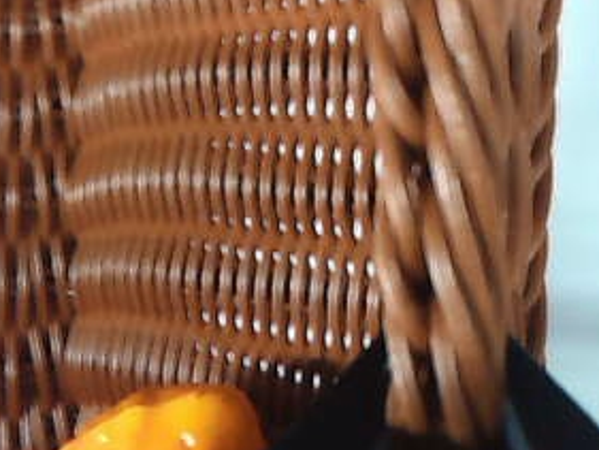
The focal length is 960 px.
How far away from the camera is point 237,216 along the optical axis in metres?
0.206

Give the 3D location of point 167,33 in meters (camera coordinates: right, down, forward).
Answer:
(-0.030, -0.044, 0.223)

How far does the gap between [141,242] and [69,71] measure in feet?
0.169

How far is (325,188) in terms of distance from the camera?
7.42 inches

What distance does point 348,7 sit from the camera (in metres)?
0.185

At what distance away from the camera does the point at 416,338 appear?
10.5cm

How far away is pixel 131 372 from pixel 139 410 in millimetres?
35

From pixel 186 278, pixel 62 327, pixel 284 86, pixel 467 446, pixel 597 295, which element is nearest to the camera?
pixel 467 446

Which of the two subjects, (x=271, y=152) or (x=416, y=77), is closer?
(x=416, y=77)

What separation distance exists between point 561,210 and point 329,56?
16.3cm

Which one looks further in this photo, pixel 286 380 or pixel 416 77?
pixel 286 380

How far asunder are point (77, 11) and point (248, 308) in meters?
0.095

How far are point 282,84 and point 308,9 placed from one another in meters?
0.016

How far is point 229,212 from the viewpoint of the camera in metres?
0.209

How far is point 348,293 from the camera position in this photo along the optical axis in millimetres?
185

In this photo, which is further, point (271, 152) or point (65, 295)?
point (65, 295)

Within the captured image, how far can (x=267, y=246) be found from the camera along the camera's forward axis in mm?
199

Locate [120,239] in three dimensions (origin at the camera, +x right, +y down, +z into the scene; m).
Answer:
(-0.041, 0.003, 0.236)

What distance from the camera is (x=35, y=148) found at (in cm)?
24.7

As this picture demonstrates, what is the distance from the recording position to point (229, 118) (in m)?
0.208

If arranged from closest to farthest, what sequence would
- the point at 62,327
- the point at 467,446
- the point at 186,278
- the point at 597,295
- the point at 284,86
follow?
the point at 467,446 → the point at 284,86 → the point at 186,278 → the point at 62,327 → the point at 597,295

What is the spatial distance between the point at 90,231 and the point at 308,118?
0.077 metres

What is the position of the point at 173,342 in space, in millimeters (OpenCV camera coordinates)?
(-27, 26, 221)
